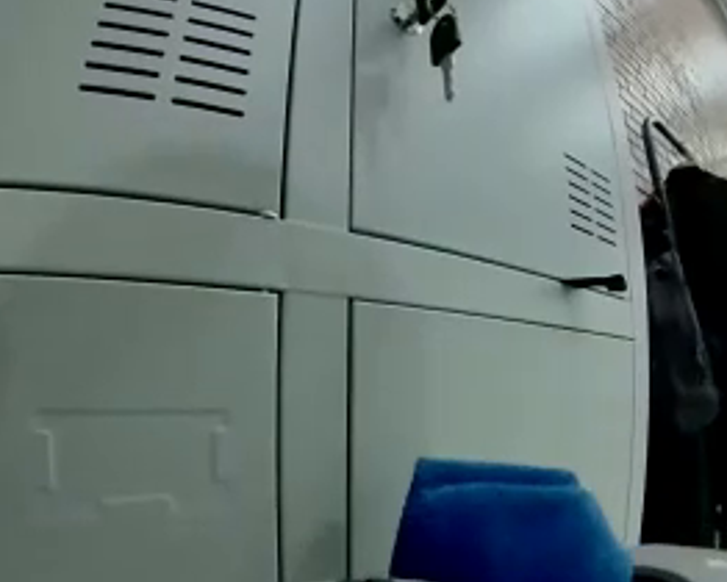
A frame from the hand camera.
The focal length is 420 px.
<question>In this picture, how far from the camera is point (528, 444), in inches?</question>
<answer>8.9 inches</answer>
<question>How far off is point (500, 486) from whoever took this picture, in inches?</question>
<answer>5.0 inches</answer>
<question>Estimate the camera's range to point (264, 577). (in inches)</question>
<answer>5.5 inches</answer>
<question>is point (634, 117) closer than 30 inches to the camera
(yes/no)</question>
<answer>no</answer>
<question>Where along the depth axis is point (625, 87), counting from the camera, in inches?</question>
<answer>56.1 inches</answer>
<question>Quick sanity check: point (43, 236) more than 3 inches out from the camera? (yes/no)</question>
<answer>yes</answer>
